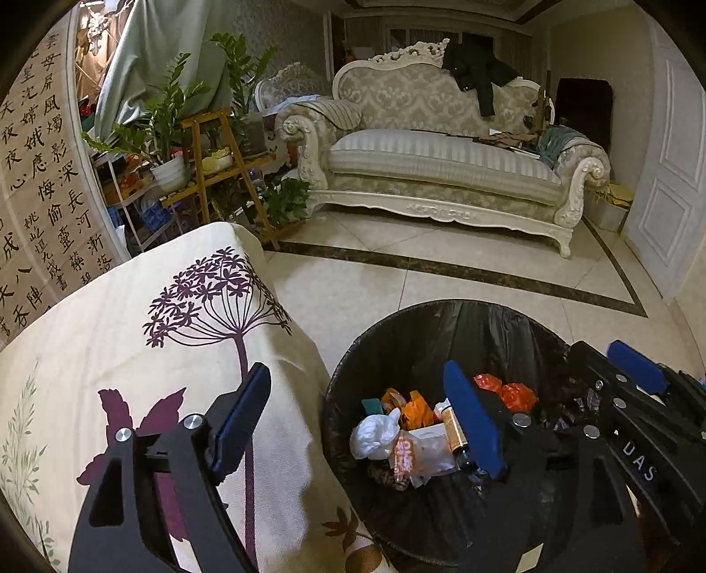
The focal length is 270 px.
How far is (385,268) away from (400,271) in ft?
0.232

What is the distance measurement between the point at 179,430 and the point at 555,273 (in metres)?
1.559

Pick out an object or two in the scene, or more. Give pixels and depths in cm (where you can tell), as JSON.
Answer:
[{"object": "cloth-covered tabletop", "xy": [110, 334]}, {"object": "trash bin", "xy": [467, 317], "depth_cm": 28.8}]

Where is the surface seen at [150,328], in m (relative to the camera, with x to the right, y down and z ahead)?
(-0.173, 0.027, 0.179)

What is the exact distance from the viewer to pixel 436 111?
144.8 centimetres

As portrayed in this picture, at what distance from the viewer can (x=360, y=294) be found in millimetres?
1104

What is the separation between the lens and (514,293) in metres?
1.066

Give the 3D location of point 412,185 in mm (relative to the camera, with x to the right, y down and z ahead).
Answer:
(291, -573, 1296)

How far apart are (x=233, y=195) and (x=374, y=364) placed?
1.136 m

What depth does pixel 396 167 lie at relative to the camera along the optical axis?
1.222 meters

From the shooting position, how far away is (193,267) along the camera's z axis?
0.233m

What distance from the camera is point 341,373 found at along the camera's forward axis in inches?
9.22

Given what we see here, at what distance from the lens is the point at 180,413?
0.424 ft

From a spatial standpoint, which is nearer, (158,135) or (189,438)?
(189,438)

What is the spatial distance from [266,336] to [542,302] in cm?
123.2

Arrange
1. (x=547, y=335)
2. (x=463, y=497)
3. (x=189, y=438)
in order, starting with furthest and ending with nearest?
(x=547, y=335) > (x=463, y=497) > (x=189, y=438)

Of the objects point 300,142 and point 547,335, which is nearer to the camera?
point 547,335

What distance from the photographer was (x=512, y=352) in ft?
0.881
